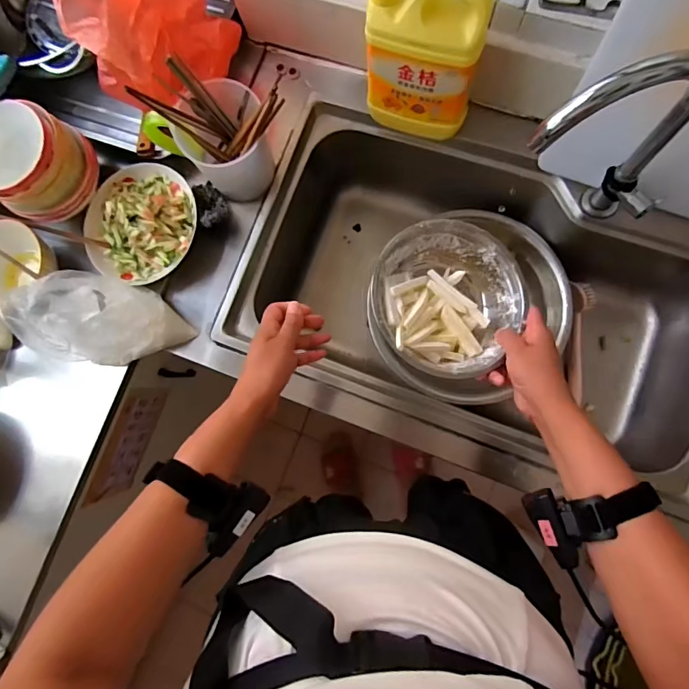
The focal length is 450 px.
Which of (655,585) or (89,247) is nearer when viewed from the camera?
(655,585)

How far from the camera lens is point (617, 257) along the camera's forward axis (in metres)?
0.854

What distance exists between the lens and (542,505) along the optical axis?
44.7cm

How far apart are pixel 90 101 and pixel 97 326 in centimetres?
52.4

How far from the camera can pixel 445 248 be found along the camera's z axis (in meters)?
0.566

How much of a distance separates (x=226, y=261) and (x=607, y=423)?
2.452 feet

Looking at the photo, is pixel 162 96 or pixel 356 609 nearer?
pixel 356 609

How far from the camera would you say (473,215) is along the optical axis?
0.830 meters

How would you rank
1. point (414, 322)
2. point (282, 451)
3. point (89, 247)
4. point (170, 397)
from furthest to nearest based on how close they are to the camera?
point (282, 451), point (170, 397), point (89, 247), point (414, 322)

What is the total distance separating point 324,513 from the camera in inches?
37.19

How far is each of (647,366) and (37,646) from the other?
3.092ft

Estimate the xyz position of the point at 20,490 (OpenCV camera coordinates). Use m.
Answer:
(-0.532, 0.238, 0.740)

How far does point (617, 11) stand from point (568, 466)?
1.763ft

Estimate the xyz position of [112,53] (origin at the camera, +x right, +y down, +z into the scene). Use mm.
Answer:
(-281, -354, 529)

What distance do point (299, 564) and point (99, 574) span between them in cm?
15.7

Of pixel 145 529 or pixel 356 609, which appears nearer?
pixel 356 609

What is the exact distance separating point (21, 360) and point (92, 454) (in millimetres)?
218

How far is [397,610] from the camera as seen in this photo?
339mm

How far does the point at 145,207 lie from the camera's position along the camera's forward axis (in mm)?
679

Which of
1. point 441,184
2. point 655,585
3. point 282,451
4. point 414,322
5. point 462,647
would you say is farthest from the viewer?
point 282,451

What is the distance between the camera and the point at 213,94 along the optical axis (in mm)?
623

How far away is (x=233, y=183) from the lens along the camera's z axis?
722mm

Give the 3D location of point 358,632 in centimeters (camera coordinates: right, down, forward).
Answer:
(1.0, 20.5, 32.6)
